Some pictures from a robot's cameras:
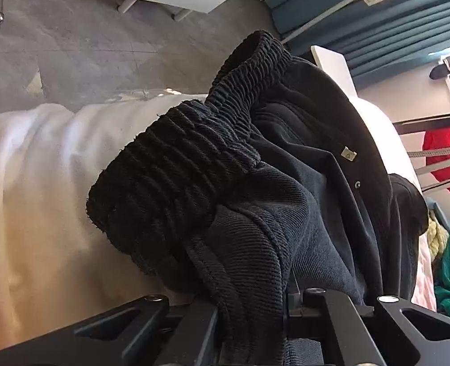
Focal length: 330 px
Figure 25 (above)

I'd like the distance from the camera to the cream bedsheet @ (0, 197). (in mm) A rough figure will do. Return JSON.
{"result_mm": 165}

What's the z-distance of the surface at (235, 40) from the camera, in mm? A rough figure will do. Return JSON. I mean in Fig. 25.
{"result_mm": 1608}

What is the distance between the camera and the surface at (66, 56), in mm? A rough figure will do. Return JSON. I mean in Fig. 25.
{"result_mm": 905}

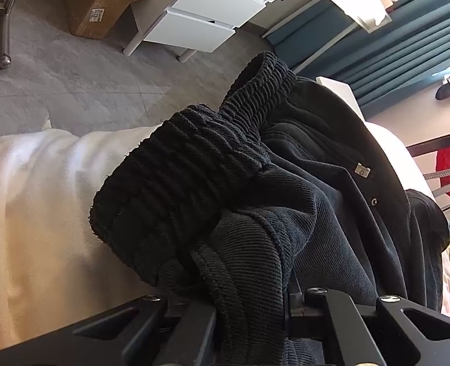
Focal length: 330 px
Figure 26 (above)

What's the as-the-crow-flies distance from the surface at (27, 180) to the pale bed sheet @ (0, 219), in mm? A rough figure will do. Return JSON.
{"result_mm": 33}

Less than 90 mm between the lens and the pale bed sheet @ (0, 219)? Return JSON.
{"result": false}

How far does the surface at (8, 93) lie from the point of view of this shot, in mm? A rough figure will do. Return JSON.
{"result_mm": 804}

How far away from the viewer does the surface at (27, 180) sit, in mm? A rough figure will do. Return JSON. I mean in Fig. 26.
{"result_mm": 181}

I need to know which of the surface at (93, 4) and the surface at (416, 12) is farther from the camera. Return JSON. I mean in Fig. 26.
{"result": "surface at (416, 12)"}

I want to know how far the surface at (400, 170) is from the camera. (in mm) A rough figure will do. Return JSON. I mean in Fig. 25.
{"result_mm": 697}

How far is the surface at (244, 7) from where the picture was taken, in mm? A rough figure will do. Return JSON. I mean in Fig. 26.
{"result_mm": 1116}

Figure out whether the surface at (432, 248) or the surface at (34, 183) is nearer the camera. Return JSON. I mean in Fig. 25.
{"result": "surface at (34, 183)"}

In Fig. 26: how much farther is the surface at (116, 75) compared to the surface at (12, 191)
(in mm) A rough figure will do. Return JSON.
{"result_mm": 941}

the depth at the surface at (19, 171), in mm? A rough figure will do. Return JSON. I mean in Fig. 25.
{"result_mm": 180}

